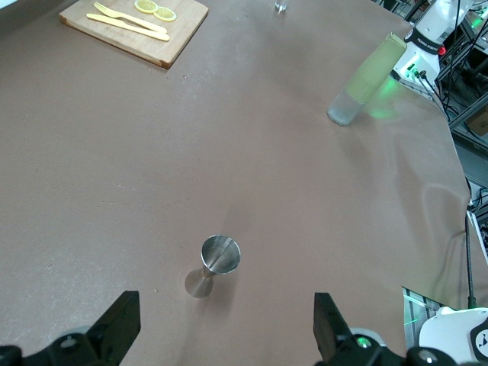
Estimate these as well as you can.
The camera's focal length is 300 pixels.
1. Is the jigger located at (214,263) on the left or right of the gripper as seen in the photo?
Left
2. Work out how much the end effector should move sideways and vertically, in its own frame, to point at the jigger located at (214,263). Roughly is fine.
Left 3 centimetres; down 5 centimetres
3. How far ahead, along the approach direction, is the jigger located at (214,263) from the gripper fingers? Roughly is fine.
Roughly 19 centimetres
